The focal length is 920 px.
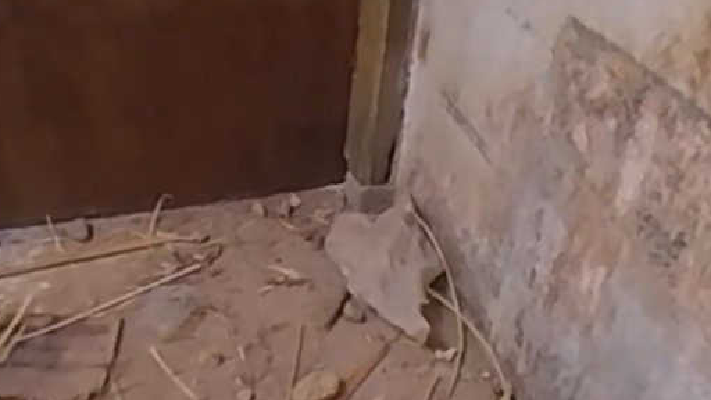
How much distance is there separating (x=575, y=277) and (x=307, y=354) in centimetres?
43.0

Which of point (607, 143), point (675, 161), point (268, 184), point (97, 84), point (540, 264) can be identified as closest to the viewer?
point (675, 161)

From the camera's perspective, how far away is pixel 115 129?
1508 mm

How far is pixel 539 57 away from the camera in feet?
3.880

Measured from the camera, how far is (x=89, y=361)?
1.338m

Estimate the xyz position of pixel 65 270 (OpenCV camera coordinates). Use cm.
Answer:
(-46.3, 11.2, 147.2)

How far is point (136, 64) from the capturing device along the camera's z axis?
1.444 meters

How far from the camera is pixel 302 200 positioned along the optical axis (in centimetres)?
167.9

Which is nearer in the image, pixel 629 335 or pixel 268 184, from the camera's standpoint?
pixel 629 335

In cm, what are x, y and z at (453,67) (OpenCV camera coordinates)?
(15.2, -20.6, 142.4)

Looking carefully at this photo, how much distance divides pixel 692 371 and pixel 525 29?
484mm

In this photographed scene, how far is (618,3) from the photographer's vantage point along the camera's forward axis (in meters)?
1.029

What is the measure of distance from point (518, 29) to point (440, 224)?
1.345 ft

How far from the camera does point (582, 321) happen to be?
1172 mm

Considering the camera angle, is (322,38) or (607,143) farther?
(322,38)

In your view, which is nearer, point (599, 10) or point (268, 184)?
point (599, 10)

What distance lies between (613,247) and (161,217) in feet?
2.668

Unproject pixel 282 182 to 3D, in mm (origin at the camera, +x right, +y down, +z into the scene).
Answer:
(-133, -32, 1681)

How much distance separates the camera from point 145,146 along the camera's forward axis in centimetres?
155.1

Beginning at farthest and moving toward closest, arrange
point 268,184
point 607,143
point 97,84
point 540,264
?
point 268,184 → point 97,84 → point 540,264 → point 607,143

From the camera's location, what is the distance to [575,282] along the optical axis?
1169 mm

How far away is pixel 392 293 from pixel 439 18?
442 mm

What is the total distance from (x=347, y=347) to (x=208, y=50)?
523 mm
